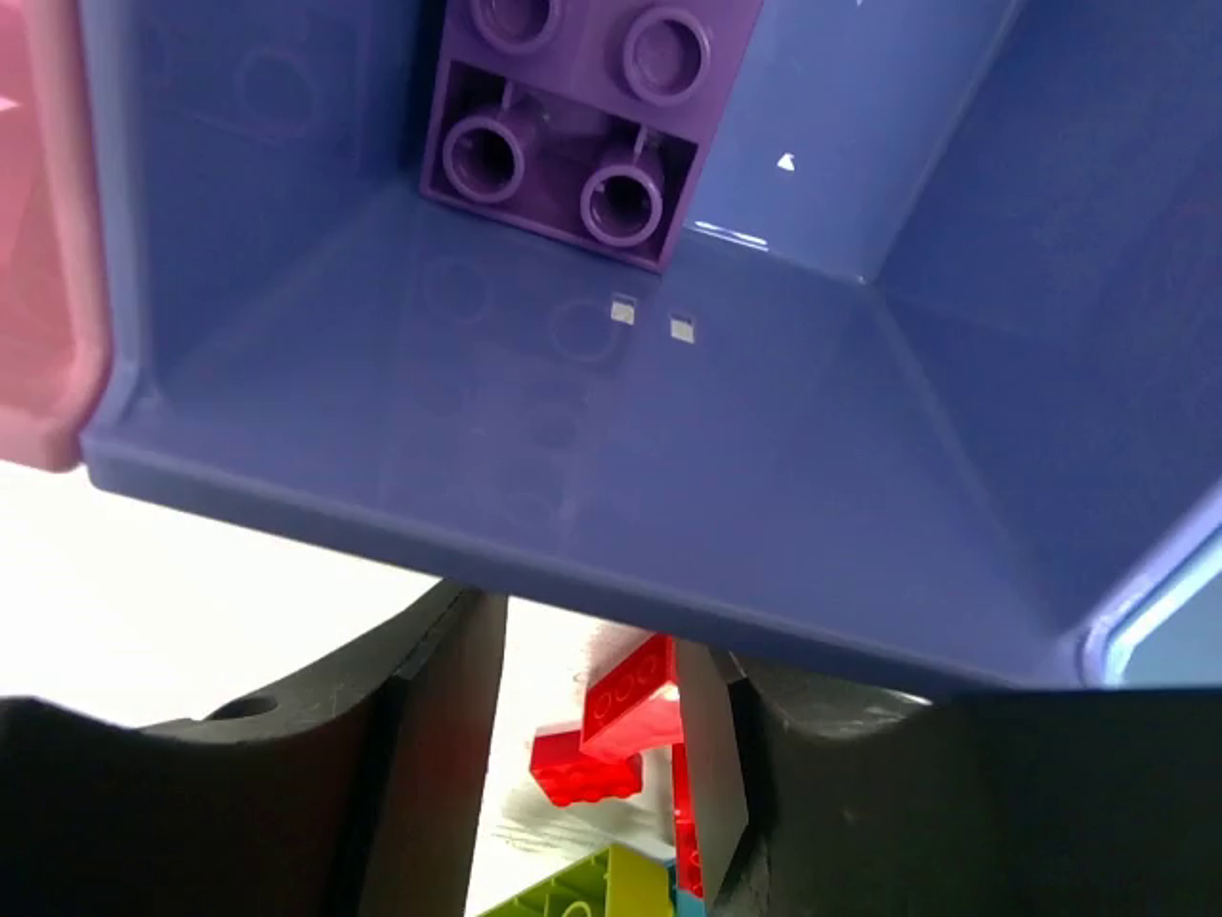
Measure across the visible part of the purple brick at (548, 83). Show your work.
True size ≈ 3.3 cm
Edge pixels: (439, 48), (711, 137)
Size in pixels = √((711 − 439)² + (137 − 48)²) = 286 px
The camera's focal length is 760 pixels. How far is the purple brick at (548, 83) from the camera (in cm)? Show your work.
Depth = focal length × true size ÷ size in pixels = 760 × 3.3 ÷ 286 = 8.8 cm
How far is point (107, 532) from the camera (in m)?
0.15
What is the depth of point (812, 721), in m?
0.06
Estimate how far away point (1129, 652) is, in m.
0.06
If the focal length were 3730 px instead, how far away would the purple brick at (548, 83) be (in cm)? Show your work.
Depth = focal length × true size ÷ size in pixels = 3730 × 3.3 ÷ 286 = 43.0 cm
